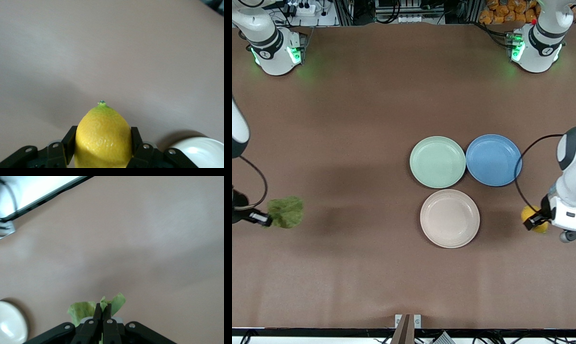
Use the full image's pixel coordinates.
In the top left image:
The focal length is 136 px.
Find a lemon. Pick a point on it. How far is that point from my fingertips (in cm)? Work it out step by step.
Where the fingertips would meet: pixel (104, 136), depth ≈ 16.4 cm
Lemon: pixel (103, 138), depth ≈ 12.6 cm
Forward = object depth - fingertip depth = 12.6 - 16.4 = -3.8 cm
Right of the fingertips ≈ 0.1 cm
Down from the fingertips ≈ -1.3 cm
Distance = sqrt(forward^2 + right^2 + down^2) = sqrt((-3.8)^2 + 0.1^2 + (-1.3)^2) = 4.0 cm
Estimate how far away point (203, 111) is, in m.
0.292
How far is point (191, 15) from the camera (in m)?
0.283
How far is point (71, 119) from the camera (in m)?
0.257
